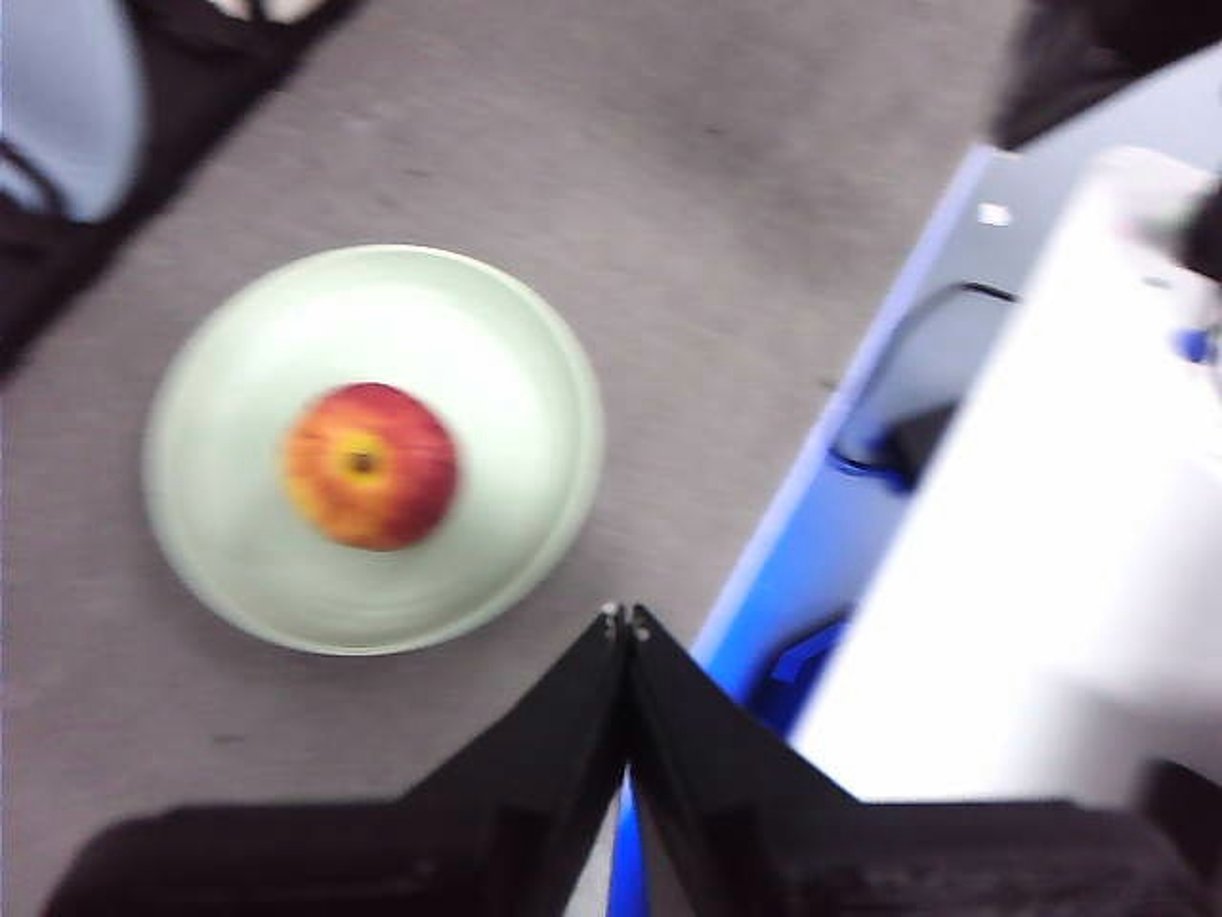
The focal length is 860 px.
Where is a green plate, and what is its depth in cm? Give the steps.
Position in the image: (506, 383)
Endpoints: (373, 245), (373, 654)
Apparent span = 654 - 245 = 409 px
Real span ~ 19.4 cm
Depth = focal length * real span / apparent span = 860 * 19.4 / 409 = 40.8 cm
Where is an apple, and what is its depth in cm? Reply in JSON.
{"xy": [373, 465], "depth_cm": 35.0}
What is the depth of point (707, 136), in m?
0.48
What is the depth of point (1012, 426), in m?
0.40
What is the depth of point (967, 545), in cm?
38.7
